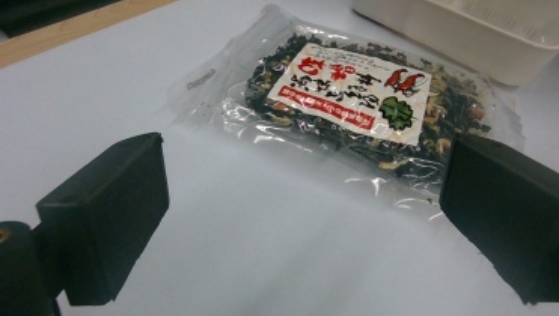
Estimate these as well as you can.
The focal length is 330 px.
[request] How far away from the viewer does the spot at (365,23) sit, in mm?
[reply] 386mm.
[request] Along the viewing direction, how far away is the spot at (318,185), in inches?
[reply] 9.3in.
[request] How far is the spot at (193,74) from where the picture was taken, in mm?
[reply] 298mm.
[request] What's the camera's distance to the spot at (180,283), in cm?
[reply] 18.8cm.
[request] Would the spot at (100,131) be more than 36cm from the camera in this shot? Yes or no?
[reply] No.
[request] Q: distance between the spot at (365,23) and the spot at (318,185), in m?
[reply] 0.243m.
